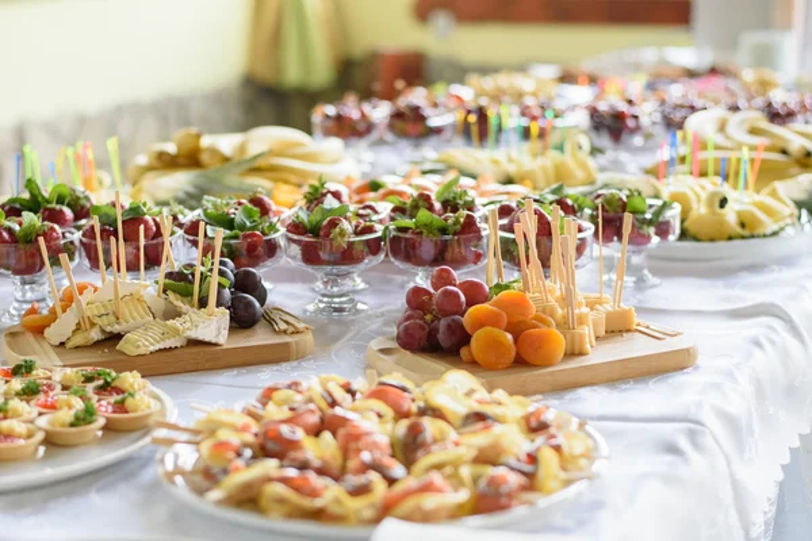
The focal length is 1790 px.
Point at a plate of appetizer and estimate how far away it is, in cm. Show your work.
Position in the image: (529, 321)
Edge pixels: (367, 348), (689, 337)
Span in the image = √((689 - 367)² + (348 - 337)²) = 322 px
Actual span ≈ 27.6 cm
Depth = focal length × actual span / span in the image = 1790 × 27.6 / 322 = 153.4 cm
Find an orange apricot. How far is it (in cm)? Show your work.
Position in the image: (493, 348)
Edge pixels: (474, 334), (512, 363)
Span in the image = √((512 - 474)² + (363 - 334)²) = 48 px
Actual span ≈ 3.9 cm
Depth = focal length × actual span / span in the image = 1790 × 3.9 / 48 = 145.4 cm
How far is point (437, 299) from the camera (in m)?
1.530
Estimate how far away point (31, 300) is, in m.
1.752
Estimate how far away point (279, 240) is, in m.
1.743
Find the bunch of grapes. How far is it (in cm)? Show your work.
Position in the image: (439, 313)
Edge pixels: (406, 349), (470, 280)
Span in the image = √((470 - 406)² + (349 - 280)²) = 94 px
Actual span ≈ 8.1 cm
Depth = focal length × actual span / span in the image = 1790 × 8.1 / 94 = 154.2 cm
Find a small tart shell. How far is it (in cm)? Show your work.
Position in the image: (69, 432)
Edge pixels: (34, 424), (98, 432)
Span in the image = √((98 - 34)² + (432 - 424)²) = 64 px
Actual span ≈ 4.8 cm
Depth = focal length × actual span / span in the image = 1790 × 4.8 / 64 = 134.2 cm
